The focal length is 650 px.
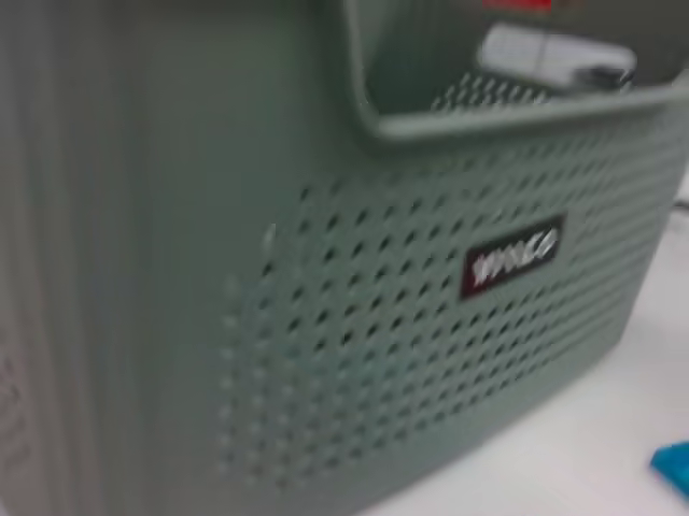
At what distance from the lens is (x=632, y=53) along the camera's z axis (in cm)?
37.5

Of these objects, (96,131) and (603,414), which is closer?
(96,131)

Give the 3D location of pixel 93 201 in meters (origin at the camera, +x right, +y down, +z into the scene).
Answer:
(-0.054, -0.014, 0.147)

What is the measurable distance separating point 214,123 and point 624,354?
0.323 metres

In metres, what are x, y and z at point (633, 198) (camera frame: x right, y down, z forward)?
(0.132, -0.029, 0.296)

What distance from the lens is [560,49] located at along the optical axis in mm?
631

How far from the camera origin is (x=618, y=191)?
0.282m

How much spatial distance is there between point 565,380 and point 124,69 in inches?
10.82

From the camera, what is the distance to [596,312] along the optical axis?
0.322 meters

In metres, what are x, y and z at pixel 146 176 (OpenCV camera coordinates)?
(-0.043, -0.019, 0.147)

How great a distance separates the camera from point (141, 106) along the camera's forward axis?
0.139m

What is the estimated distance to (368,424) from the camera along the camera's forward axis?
0.234 meters

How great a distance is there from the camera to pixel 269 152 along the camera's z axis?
16.2 centimetres

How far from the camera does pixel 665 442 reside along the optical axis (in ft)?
1.061

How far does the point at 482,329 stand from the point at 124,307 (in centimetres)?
14.3

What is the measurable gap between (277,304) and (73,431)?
0.065 metres

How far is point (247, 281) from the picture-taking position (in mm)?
176

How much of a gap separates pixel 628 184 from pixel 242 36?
0.205m

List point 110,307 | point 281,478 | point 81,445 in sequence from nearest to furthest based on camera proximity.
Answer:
1. point 110,307
2. point 81,445
3. point 281,478

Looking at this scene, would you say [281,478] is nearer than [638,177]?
Yes

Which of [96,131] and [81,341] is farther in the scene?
[81,341]

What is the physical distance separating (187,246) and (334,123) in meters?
0.048

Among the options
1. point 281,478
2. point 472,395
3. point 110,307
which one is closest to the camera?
point 110,307
